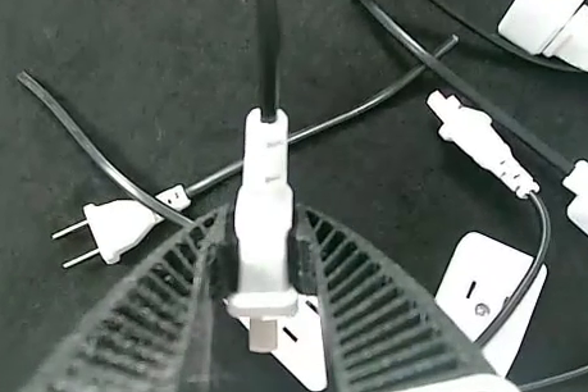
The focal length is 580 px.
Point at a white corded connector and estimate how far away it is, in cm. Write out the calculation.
Location: (466, 128)
Opposite edges: (428, 98), (535, 181)
Size in pixels = sqrt((535 - 428)**2 + (181 - 98)**2) = 135 px
Physical size ~ 5.0 cm
Distance from the camera = focal length * physical size / size in pixels = 580 * 5.0 / 135 = 21.5 cm
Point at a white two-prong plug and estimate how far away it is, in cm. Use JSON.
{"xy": [119, 224], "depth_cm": 22.7}
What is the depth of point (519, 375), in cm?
20.4
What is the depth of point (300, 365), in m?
0.212
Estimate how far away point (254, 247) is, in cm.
12.8
